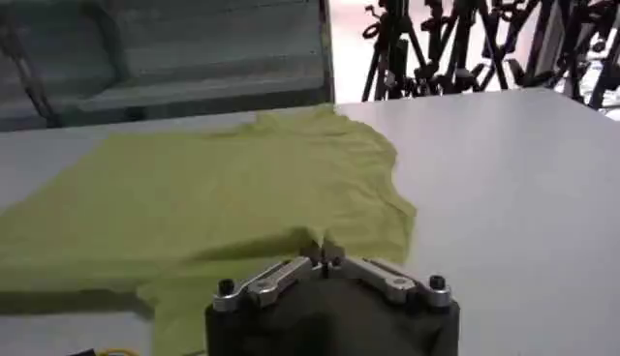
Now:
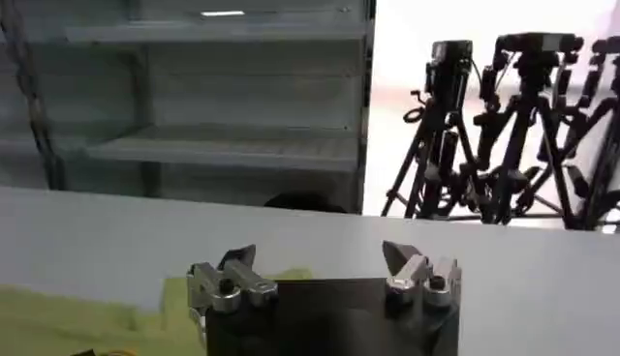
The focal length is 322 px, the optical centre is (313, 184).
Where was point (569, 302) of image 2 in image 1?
[455, 128]
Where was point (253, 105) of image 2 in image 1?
[222, 42]
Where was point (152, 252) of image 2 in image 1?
[180, 145]
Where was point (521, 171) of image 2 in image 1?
[468, 69]
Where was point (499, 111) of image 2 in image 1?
[443, 15]
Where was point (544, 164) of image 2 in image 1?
[488, 61]
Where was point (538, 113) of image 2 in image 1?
[477, 13]
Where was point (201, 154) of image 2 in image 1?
[186, 91]
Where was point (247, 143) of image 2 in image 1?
[224, 77]
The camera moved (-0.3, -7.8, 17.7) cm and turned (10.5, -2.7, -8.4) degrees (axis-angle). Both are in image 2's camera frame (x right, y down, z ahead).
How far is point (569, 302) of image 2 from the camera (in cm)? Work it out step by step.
Same point in image 1: (455, 128)
Lens distortion: small
With the camera's turn undone = (455, 128) rotated by (-10.5, 2.7, 8.4) degrees = (475, 209)
Parallax in x = 475 - 569 = -94 px
Pixels from centre = 475 - 313 = 162 px
Depth = (focal length × move right - pixels from centre × move ahead) / parallax = (322 × (-0.3) - 162 × 17.7) / (-94) = (-96.6 - 2867.4) / (-94) = -2964 / (-94) = 31.5 cm
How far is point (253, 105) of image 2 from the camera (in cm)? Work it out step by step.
Same point in image 1: (222, 42)
Lens distortion: small
With the camera's turn undone = (222, 42) rotated by (-10.5, 2.7, 8.4) degrees = (259, 99)
Parallax in x = 259 - 253 = 6 px, too small to triangulate
Depth by eye ≈ 128.8 cm
